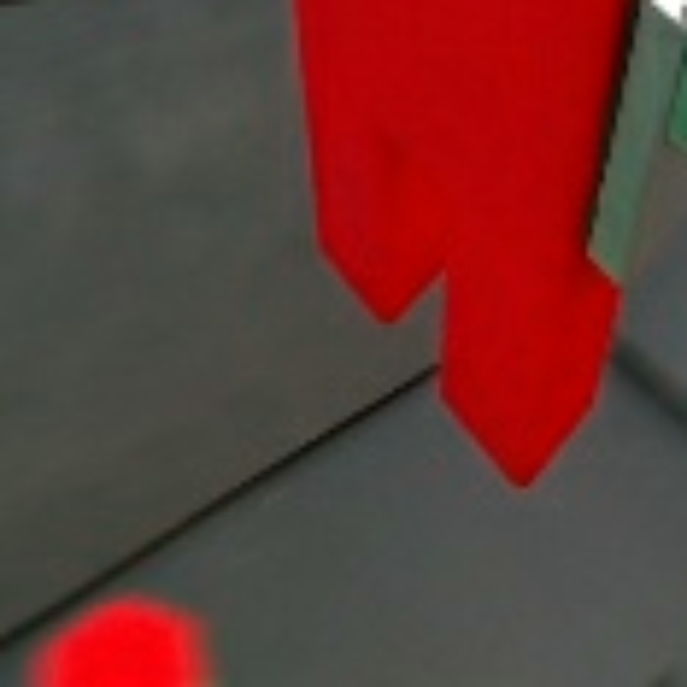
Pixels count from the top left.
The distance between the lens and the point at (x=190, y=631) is 43.8 centimetres.
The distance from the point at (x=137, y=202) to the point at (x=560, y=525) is 26.0 centimetres.
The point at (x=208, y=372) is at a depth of 48.1 centimetres.
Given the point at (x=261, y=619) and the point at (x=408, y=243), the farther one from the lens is the point at (x=261, y=619).
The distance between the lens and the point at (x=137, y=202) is 46.7 centimetres.
